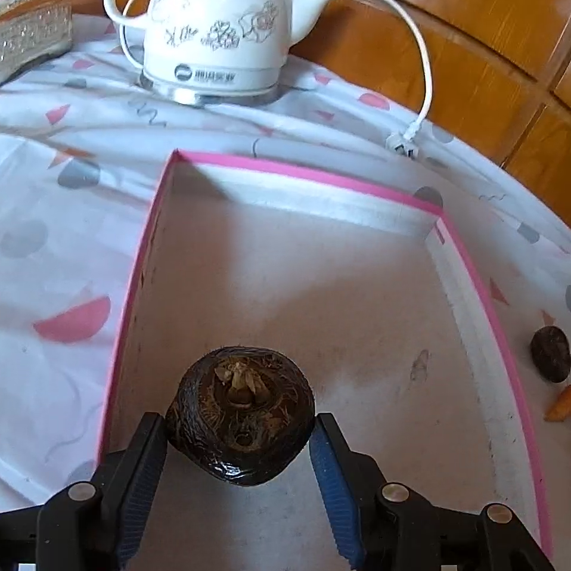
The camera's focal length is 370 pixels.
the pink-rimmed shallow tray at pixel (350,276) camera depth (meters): 0.200
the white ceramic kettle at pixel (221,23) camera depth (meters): 0.236
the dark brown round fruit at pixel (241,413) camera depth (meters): 0.102
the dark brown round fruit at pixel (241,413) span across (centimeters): 4.2
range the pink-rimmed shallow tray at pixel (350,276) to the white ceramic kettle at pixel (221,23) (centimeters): 24.7
